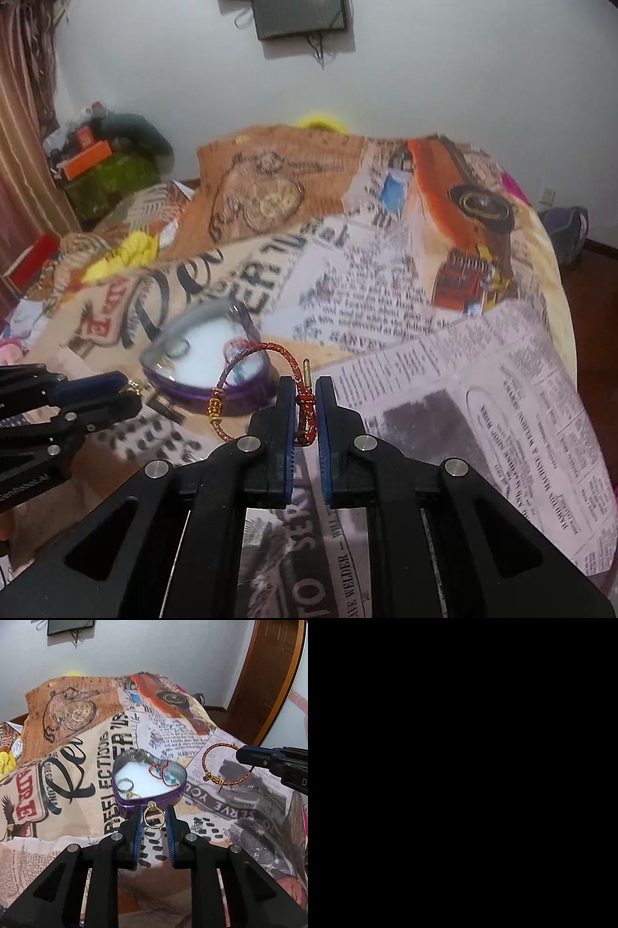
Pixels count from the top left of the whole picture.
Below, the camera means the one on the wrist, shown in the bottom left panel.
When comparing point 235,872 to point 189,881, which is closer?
point 235,872

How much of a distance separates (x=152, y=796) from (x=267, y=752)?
0.135m

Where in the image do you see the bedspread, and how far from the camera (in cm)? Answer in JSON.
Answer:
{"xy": [60, 774], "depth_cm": 21.1}

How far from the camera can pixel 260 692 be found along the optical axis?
1.263m

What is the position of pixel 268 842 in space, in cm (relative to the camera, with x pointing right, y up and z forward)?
(14.5, -8.8, 12.6)

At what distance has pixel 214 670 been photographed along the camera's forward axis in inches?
55.28

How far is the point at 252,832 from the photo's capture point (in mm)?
145

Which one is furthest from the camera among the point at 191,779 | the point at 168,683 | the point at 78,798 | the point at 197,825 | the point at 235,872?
the point at 168,683

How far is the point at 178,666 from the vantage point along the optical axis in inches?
49.43

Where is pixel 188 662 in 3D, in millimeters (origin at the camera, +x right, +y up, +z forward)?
(389, 1250, 1241)

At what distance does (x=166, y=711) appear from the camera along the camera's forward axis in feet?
1.842

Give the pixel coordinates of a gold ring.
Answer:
(153,818)

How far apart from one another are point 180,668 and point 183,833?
172.4 centimetres

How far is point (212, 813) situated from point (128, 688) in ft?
2.258

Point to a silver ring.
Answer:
(125, 784)

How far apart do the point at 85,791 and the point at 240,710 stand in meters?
2.203

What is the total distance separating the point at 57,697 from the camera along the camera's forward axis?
397mm

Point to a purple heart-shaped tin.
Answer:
(155, 798)

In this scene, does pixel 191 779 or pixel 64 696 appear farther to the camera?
pixel 64 696

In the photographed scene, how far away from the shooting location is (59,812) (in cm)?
18.0

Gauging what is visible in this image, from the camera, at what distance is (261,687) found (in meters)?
1.218
